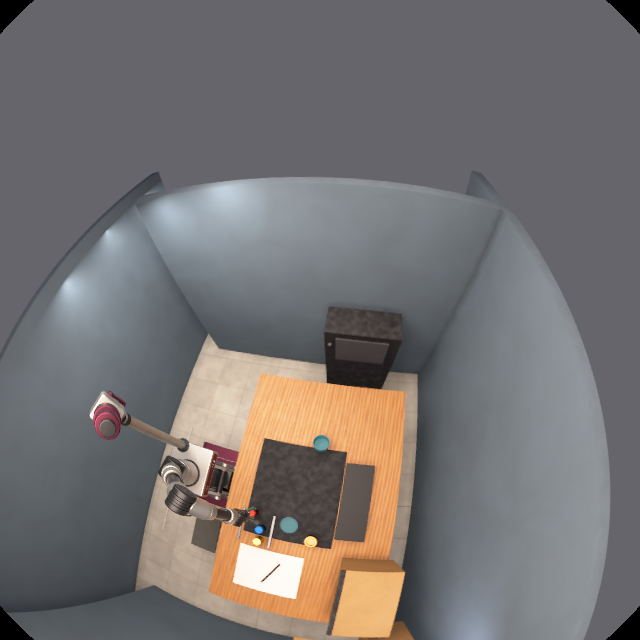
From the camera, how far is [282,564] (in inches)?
39.02

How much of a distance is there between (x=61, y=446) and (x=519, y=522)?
2406 millimetres

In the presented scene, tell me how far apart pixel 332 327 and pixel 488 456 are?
1211mm

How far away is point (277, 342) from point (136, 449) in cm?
167.7

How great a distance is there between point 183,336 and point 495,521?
9.223 ft

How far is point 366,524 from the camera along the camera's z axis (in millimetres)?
1115

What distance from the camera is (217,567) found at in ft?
3.115

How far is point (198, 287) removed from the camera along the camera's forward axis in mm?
1902

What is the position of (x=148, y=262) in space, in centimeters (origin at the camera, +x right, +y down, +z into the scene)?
(-140.8, -47.2, 176.6)

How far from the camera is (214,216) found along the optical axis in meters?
1.333

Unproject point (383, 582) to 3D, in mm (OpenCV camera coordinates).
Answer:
(302, 1248, 747)

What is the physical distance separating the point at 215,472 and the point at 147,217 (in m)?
1.789

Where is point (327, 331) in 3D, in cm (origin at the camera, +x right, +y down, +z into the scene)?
(4.9, 7.5, 168.8)

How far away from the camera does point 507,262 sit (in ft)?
3.186

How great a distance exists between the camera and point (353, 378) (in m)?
2.211

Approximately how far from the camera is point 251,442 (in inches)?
57.60

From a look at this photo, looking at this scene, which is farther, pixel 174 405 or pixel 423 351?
pixel 174 405

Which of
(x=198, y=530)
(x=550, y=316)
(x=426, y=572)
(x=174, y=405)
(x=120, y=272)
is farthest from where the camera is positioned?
(x=174, y=405)

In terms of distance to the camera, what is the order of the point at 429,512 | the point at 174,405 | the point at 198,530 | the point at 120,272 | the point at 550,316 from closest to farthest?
1. the point at 550,316
2. the point at 429,512
3. the point at 120,272
4. the point at 198,530
5. the point at 174,405

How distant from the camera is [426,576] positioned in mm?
953

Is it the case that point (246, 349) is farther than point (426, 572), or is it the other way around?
point (246, 349)

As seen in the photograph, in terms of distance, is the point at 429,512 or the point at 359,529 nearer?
the point at 359,529

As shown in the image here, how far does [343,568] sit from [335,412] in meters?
0.958
